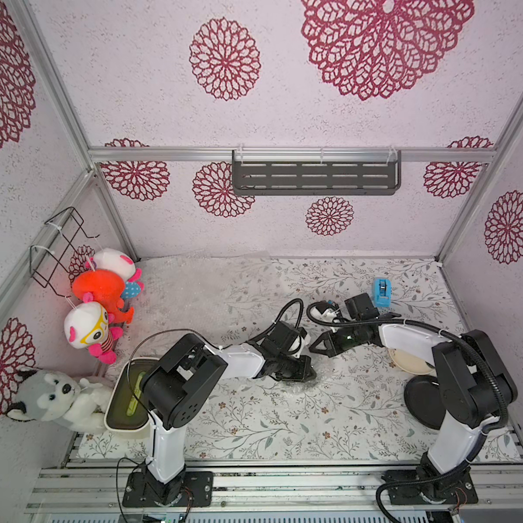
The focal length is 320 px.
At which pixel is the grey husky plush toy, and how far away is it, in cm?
(80, 405), 77.2 cm
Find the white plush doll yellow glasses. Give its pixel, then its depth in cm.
(86, 325), 81.4 cm
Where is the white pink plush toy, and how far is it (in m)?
(116, 261), 0.961 m
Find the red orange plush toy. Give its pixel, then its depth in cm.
(103, 287), 91.2 cm
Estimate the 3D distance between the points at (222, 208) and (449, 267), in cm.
89.2
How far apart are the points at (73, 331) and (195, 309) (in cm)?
36.8
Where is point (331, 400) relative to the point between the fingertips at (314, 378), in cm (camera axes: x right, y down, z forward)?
4.4, 5.5, -2.5
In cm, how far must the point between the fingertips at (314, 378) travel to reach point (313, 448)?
18.2
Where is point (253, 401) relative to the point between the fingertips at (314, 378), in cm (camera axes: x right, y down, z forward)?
-17.3, 5.6, -2.7
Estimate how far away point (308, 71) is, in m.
0.797
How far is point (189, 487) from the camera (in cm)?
75.3
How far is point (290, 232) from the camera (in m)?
1.206
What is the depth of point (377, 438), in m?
0.834
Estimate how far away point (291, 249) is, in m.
1.262
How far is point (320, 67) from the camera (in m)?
0.796
